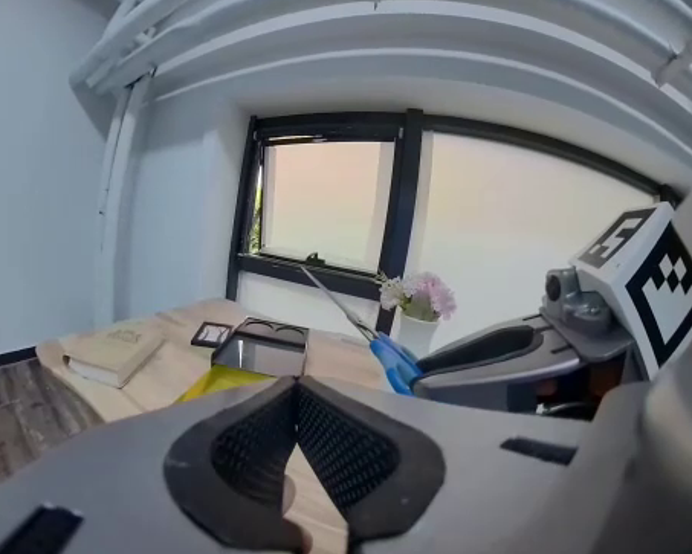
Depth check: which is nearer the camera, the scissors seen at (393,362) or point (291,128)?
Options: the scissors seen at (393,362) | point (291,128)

the scissors seen at (393,362)

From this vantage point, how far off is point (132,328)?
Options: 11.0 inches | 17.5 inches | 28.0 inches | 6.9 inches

17.5 inches

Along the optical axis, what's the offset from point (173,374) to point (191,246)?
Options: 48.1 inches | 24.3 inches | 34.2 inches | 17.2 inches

24.3 inches

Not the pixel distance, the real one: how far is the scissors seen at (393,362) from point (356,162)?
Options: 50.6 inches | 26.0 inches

50.6 inches

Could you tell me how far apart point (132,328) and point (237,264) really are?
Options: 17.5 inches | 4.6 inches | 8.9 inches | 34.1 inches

34.1 inches

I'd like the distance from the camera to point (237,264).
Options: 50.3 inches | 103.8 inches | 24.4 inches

50.3 inches

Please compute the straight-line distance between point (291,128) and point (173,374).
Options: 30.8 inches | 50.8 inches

50.8 inches

